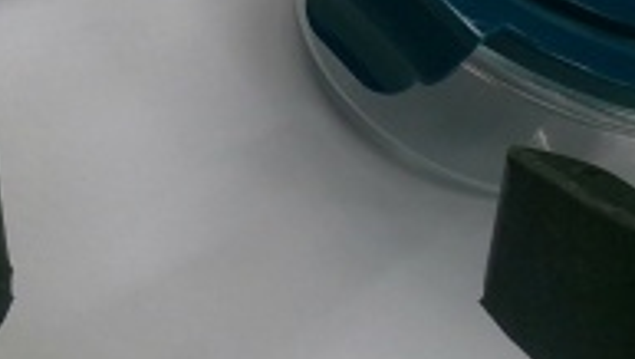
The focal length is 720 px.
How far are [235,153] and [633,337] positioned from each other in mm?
132

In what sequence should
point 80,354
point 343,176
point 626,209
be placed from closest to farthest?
point 626,209 → point 80,354 → point 343,176

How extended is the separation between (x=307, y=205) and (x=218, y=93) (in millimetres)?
44

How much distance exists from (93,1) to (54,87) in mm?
38

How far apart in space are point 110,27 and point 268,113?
0.055 metres

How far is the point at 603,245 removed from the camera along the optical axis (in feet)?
0.301

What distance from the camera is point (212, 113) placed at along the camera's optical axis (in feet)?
0.681

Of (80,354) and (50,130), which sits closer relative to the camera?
(80,354)

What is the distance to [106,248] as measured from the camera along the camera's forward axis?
0.560ft

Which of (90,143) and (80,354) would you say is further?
(90,143)

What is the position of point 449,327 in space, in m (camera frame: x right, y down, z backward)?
(0.034, 0.039, -0.195)

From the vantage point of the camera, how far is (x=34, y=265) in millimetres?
161

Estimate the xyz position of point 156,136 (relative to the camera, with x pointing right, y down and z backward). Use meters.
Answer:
(-0.045, -0.012, -0.196)

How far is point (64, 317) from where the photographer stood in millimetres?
157

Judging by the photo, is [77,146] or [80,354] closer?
[80,354]

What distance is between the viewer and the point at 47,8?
0.683 ft

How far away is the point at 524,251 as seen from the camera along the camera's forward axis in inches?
4.13

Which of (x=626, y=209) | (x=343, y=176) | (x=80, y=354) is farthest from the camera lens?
(x=343, y=176)

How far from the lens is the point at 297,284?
0.607 ft

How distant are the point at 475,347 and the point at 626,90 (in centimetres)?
7.4

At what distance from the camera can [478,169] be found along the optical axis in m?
0.222

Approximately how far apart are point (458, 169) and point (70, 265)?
0.116 m

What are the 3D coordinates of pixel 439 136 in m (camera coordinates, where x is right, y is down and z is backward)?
(0.035, -0.013, -0.223)
